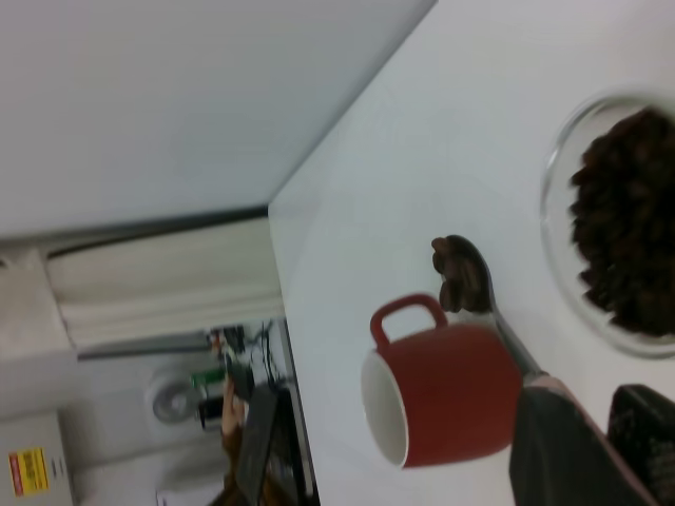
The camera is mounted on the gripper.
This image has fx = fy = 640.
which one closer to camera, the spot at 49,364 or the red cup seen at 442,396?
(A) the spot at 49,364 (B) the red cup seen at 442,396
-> (B)
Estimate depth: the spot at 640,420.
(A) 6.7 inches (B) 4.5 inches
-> (B)
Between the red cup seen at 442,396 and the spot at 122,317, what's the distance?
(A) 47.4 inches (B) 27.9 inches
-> (B)
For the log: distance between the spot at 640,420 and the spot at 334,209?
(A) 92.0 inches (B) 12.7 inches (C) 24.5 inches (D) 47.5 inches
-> (C)
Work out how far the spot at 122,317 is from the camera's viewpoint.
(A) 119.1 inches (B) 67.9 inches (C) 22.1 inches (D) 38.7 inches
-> (D)
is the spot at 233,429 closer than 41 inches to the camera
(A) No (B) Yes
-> (A)
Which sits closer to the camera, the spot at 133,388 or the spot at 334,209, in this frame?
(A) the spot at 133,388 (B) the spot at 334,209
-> (B)
